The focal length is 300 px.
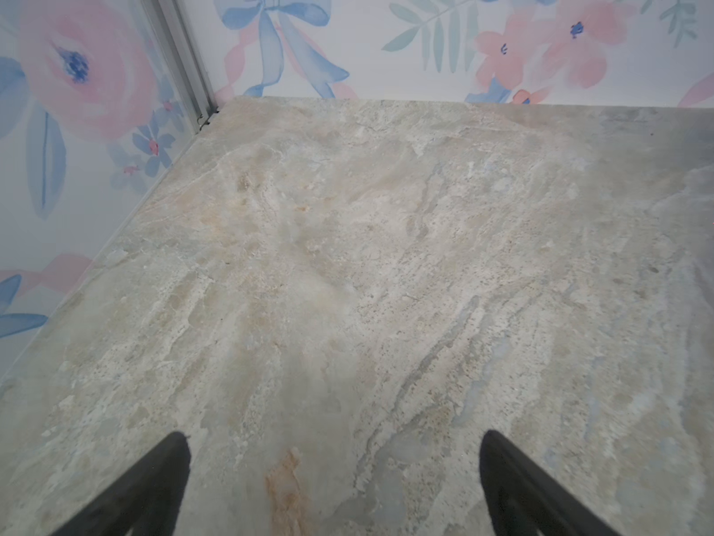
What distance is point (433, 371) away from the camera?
181 mm

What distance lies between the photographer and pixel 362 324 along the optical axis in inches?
7.87

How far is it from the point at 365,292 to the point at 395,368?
0.055 m

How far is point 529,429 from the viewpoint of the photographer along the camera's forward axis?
0.163 meters

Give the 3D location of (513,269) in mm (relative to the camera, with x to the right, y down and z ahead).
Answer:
(112, 1, 226)

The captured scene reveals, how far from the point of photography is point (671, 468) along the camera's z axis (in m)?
0.154

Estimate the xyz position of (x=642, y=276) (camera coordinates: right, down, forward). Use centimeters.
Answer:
(19.5, 0.6, 22.1)

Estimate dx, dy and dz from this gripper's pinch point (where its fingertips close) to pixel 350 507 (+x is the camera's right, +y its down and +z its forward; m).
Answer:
(0.004, 0.055, 0.049)

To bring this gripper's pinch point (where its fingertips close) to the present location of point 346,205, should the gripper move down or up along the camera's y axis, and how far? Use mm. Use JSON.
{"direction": "up", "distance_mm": 104}

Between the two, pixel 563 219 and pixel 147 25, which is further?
pixel 147 25

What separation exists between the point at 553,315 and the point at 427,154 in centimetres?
18.3

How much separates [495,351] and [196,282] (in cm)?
21.3

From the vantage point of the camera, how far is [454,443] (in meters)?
0.159

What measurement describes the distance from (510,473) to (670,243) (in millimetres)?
256

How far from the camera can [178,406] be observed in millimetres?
167

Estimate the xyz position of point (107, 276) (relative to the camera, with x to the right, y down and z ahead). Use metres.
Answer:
(-0.199, 0.007, 0.224)

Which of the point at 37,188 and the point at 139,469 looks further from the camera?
the point at 37,188

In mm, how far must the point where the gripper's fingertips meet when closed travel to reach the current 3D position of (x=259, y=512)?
84

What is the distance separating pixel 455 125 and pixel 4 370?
464 millimetres

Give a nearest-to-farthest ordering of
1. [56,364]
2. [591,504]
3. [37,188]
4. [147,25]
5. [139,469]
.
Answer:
1. [139,469]
2. [591,504]
3. [56,364]
4. [37,188]
5. [147,25]

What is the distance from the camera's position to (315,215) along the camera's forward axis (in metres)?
0.263

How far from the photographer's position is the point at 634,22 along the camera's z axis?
1.089ft

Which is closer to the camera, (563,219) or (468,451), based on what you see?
(468,451)

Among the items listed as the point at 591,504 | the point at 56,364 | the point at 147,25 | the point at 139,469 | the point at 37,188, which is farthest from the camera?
the point at 147,25

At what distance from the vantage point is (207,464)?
15.0 cm

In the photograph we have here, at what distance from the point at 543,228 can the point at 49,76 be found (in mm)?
426

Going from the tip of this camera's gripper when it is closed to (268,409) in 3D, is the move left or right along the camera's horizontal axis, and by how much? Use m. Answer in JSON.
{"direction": "left", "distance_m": 0.043}
